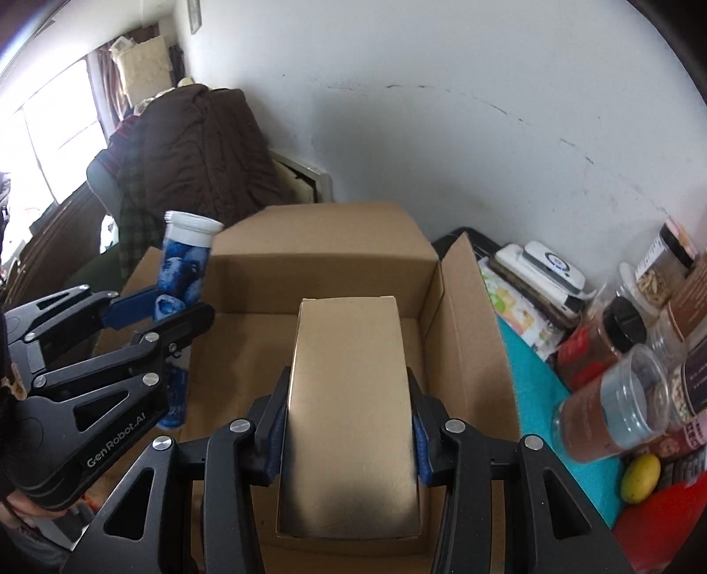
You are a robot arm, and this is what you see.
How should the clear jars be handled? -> Grip them gently around the sides and keep them upright so nothing spills.
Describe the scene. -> Black gripper jaws hold a plain brown box above a larger open cardboard box, while a second gripper at the left holds a blue tube with a white cap. Jars and other items sit on a teal surface to the right. A dark brown garment and a bright window are in the background.
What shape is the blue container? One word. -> Cylindrical
Work out how far the open cardboard box @ x=459, y=309 is from the gold carton @ x=348, y=397. In inches, please. Tell me briefly. -> 4.6 inches
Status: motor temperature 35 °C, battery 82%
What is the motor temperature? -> The motor temperature is 35 °C.
